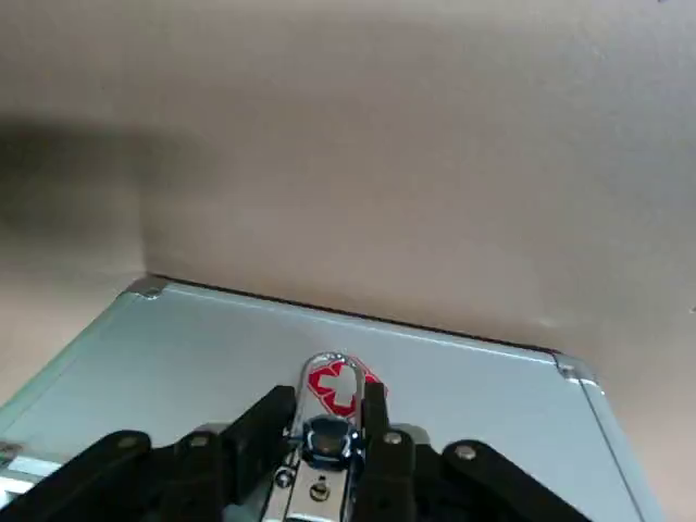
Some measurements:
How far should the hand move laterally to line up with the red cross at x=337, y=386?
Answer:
Probably 0.3 centimetres to the right.
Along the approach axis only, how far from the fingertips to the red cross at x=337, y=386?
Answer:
Still 1.7 centimetres.
